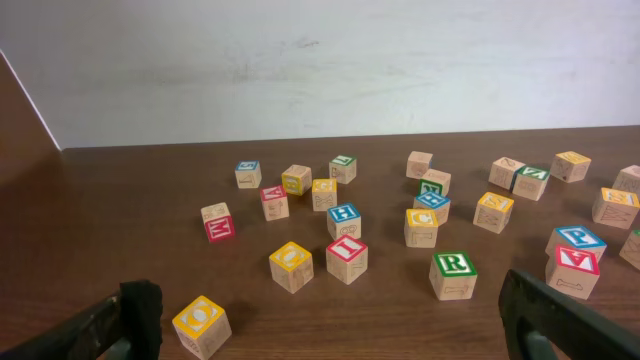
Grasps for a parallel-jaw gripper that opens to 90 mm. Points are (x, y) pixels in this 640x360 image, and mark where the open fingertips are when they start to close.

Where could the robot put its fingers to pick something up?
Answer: [[326, 287], [380, 257]]

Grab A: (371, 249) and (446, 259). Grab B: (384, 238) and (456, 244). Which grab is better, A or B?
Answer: B

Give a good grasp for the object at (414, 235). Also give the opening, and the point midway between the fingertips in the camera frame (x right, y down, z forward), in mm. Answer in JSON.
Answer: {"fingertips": [[394, 233], [444, 236]], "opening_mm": 54, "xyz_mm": [111, 60, 363]}

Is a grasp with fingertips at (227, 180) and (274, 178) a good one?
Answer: Yes

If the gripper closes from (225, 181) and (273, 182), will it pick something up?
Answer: Yes

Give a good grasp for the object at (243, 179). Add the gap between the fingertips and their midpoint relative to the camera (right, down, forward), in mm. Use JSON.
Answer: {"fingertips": [[233, 180], [267, 179]], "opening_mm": 53, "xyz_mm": [-106, -2, 497]}

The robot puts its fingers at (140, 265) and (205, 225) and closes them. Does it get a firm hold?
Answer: No

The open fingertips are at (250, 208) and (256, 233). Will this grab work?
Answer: No

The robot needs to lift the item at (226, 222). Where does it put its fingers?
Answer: [[197, 234], [240, 221]]

